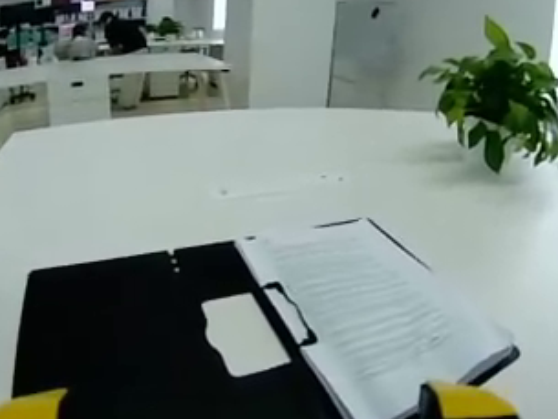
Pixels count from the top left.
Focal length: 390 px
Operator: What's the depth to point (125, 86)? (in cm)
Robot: 423.5 cm
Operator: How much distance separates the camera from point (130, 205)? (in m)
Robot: 0.574 m
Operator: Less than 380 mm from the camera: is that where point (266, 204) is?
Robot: no
